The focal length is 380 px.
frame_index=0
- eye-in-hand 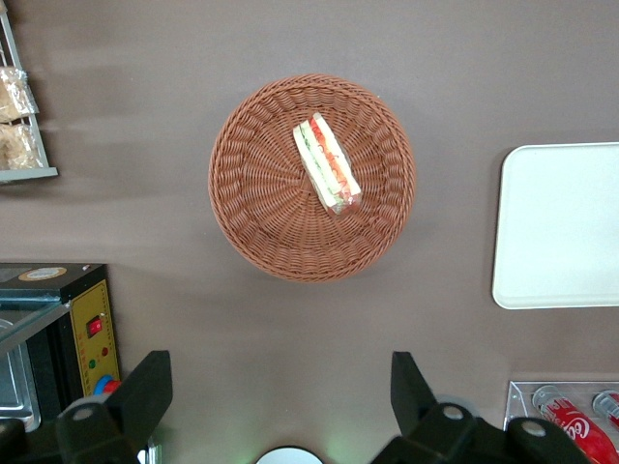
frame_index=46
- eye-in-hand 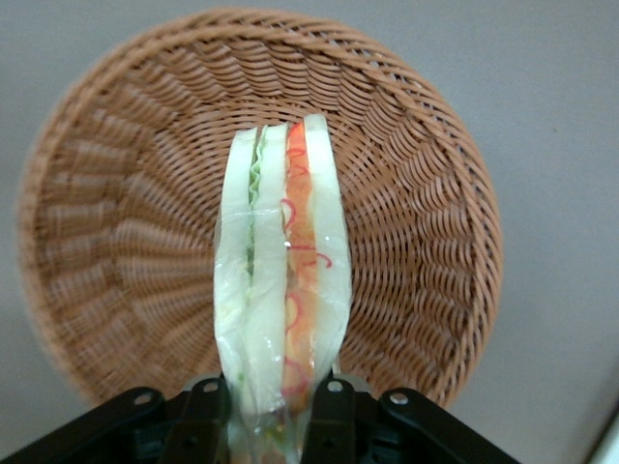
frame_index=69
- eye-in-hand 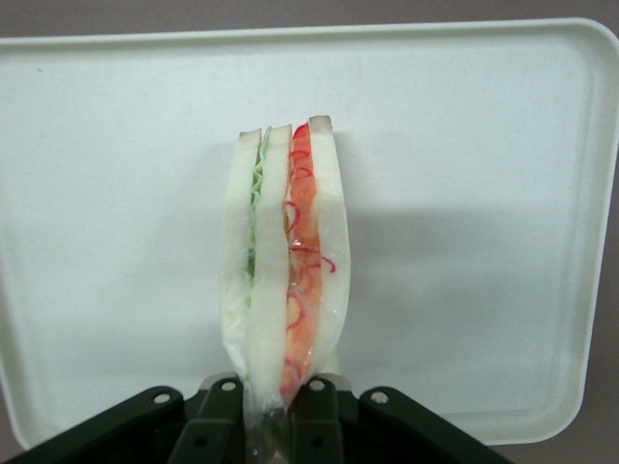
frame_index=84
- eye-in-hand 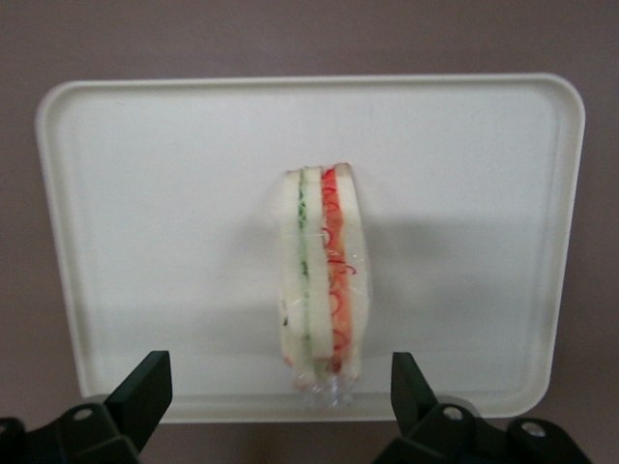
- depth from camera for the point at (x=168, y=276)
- About 0.290 meters.
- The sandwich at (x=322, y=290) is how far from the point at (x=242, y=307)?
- Straight line: 0.104 meters.
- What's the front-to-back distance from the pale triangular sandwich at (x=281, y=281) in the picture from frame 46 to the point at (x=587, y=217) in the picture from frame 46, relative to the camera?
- By about 0.120 meters.
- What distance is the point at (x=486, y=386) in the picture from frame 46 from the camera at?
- 0.289 meters from the camera.
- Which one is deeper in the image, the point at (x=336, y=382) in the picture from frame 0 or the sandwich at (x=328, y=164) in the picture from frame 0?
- It's the point at (x=336, y=382) in the picture from frame 0.
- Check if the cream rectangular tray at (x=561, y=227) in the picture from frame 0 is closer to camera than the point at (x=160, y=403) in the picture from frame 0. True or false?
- false
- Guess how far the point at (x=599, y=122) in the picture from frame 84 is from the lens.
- Maybe 0.265 meters.
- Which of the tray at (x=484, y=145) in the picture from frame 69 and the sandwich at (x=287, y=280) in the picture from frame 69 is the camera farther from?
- That's the tray.
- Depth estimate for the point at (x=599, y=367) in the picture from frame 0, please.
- Approximately 0.653 meters.
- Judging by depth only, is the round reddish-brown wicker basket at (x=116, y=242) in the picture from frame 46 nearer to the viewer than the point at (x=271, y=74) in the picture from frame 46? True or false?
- false
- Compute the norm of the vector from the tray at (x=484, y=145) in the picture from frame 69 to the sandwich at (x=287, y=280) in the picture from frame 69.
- Around 0.157 meters, point to point.
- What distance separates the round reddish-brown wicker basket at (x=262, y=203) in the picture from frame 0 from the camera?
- It's roughly 0.584 meters from the lens.
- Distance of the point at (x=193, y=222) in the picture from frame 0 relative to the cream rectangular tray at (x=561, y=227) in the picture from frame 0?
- They're about 0.588 meters apart.
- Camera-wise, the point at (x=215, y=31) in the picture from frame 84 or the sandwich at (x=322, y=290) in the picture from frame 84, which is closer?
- The sandwich at (x=322, y=290) in the picture from frame 84, it seems.
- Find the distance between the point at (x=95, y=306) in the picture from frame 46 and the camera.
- It's roughly 0.265 meters from the lens.
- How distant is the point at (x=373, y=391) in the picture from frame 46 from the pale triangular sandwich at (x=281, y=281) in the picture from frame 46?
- Looks like 0.162 meters.
